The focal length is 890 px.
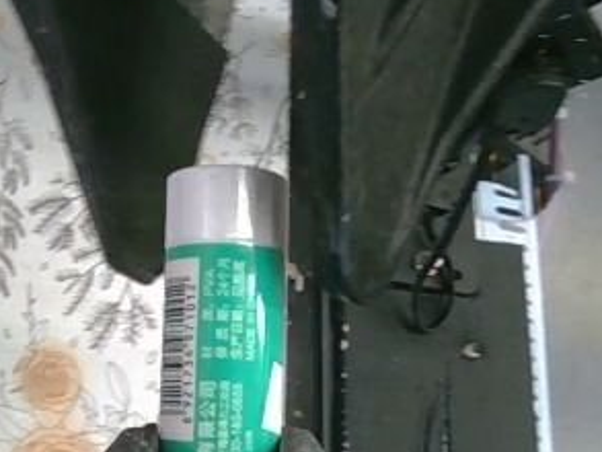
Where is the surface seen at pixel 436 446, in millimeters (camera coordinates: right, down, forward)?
(69, 114, 451)

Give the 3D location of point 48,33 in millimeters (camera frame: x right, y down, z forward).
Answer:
(-42, -32, 148)

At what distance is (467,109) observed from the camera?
14.6cm

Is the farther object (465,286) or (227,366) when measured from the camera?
(465,286)

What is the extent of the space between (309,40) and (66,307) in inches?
11.71

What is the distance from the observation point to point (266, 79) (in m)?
0.490

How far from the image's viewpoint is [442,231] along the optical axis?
488 mm

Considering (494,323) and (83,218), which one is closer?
(83,218)

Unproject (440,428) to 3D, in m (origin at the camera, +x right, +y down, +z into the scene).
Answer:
(0.072, 0.105, 0.456)

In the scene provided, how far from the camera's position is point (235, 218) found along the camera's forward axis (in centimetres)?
13.5

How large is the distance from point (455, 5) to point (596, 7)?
0.838ft

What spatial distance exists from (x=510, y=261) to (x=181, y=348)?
0.405m

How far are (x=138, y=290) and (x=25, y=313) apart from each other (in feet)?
0.178

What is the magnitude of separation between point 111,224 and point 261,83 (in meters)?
0.338

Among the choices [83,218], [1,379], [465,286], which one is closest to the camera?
[1,379]

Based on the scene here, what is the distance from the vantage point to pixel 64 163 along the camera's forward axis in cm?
41.8

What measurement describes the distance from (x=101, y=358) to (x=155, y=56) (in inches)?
9.92

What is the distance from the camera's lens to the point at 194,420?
0.129 meters

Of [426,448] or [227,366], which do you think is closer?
[227,366]

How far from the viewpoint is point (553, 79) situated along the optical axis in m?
0.394

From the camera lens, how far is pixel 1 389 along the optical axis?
1.203ft

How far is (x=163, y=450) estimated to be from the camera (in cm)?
13.2

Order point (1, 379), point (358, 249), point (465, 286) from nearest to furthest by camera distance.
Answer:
1. point (358, 249)
2. point (1, 379)
3. point (465, 286)
